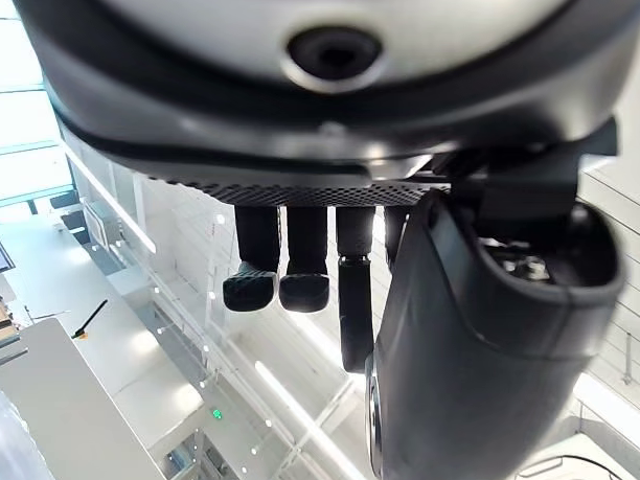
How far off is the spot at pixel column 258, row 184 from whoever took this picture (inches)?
2.6
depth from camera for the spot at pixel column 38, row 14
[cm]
4.2
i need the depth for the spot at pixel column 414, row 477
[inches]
2.4
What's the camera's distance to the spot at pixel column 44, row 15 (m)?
0.042
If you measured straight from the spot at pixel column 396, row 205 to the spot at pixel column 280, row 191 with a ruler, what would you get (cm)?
4.0
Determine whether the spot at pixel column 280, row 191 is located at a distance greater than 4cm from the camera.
Yes
